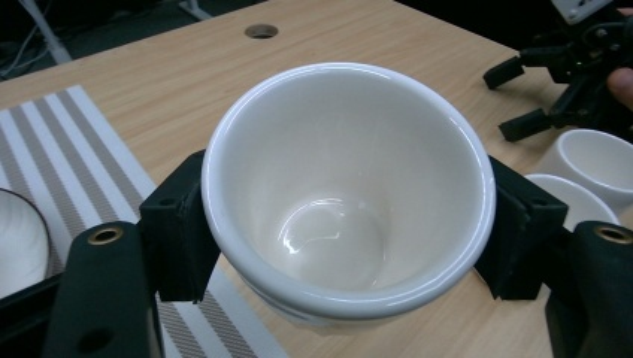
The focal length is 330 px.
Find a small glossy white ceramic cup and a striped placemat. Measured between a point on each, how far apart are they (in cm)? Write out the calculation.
Small glossy white ceramic cup: at (348, 179), depth ≈ 12.0 cm
Striped placemat: at (70, 167), depth ≈ 29.4 cm
Gap in the image plane ≈ 23.7 cm
Depth gap = 29.4 - 12.0 = 17.4 cm
Total distance = √(gap in the image plane² + depth gap²) = √(23.7² + 17.4²) = 29.4 cm
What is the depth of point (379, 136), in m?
0.105
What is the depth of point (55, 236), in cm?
24.8
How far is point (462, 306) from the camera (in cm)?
22.2
